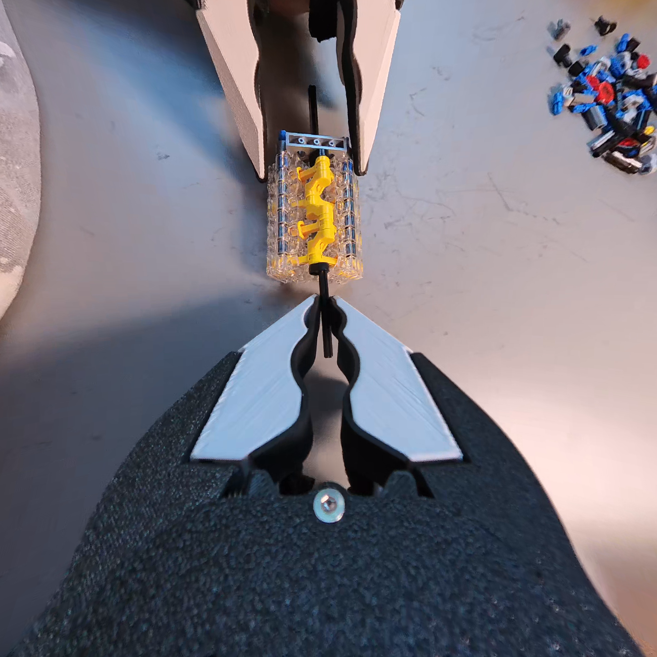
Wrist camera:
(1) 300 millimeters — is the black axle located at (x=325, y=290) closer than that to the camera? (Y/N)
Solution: Y
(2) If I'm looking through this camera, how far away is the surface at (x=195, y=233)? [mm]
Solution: 156 millimeters
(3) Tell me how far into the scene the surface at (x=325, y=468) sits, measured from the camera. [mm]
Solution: 143 millimeters
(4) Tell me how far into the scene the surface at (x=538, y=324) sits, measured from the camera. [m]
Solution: 0.176 meters
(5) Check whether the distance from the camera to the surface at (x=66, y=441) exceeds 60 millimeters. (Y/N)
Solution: Y
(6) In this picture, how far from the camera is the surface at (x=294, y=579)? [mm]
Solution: 43 millimeters
